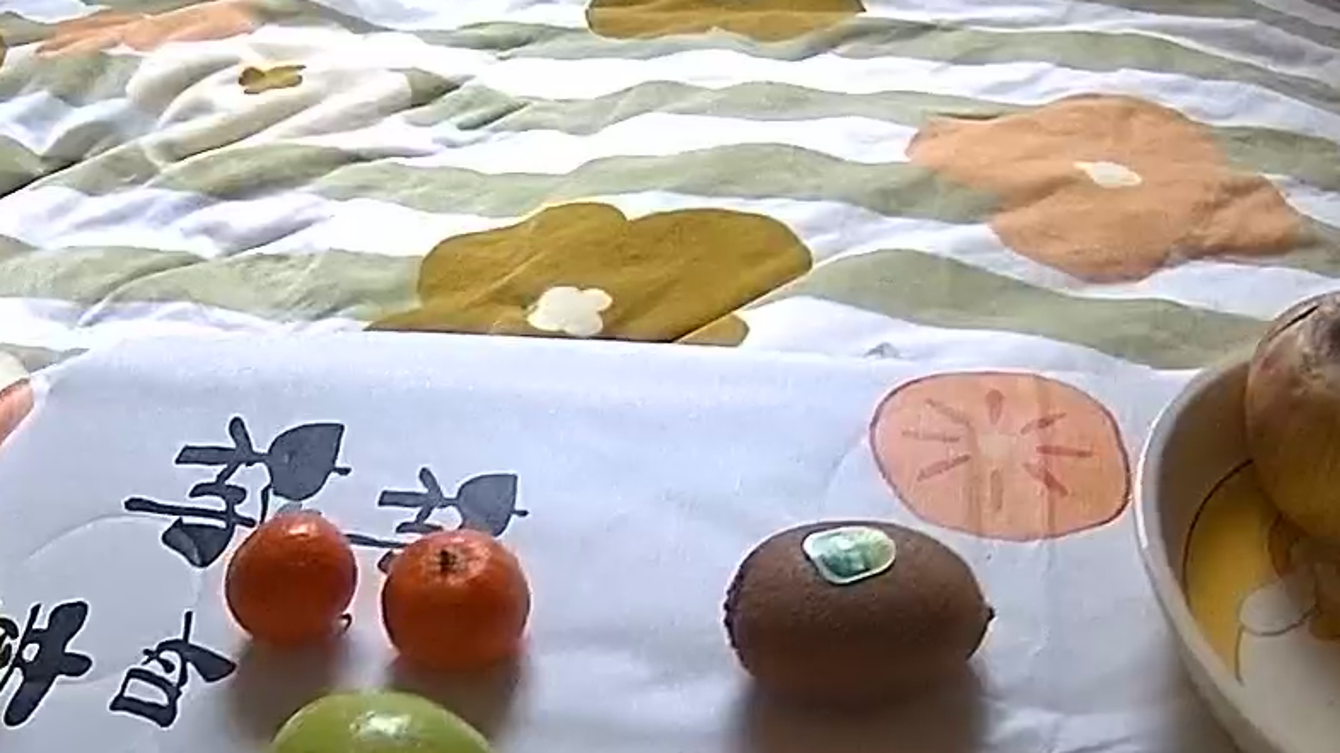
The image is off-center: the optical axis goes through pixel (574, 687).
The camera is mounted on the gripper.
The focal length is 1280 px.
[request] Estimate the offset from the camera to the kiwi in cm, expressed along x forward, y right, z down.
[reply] (29.3, 7.0, 1.4)
